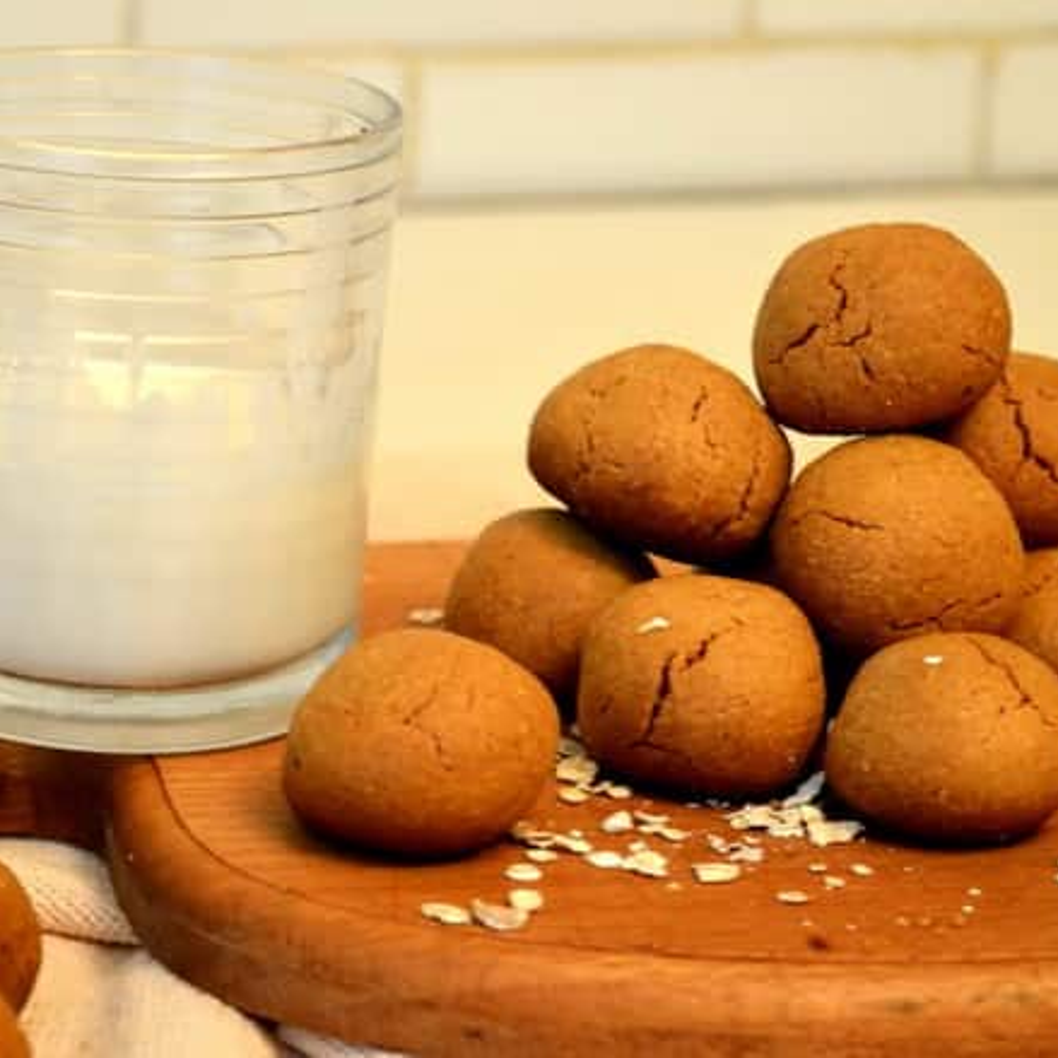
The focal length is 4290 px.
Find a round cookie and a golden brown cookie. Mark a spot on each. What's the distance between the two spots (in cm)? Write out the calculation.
Round cookie: pixel (420, 745), depth ~ 60.2 cm
Golden brown cookie: pixel (661, 454), depth ~ 63.9 cm
Offset in the image plane ~ 5.5 cm
Depth offset = 63.9 - 60.2 = 3.7 cm
Total distance = sqrt(offset in the image plane**2 + depth offset**2) = sqrt(5.5**2 + 3.7**2) = 6.6 cm
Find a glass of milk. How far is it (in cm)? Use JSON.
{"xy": [126, 386], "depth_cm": 62.7}
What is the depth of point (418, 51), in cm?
92.6
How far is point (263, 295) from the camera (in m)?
0.64
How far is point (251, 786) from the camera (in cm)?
63.3
